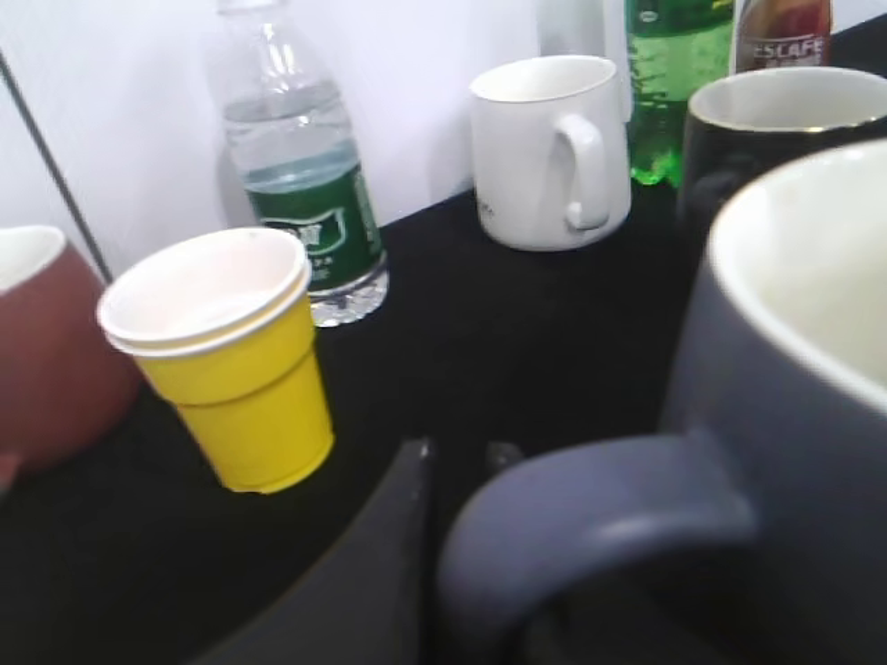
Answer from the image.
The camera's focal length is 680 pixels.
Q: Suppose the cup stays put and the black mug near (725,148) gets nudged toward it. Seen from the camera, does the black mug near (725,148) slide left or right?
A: left
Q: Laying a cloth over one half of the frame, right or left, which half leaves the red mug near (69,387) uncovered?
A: right
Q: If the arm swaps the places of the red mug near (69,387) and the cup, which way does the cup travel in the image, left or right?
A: left
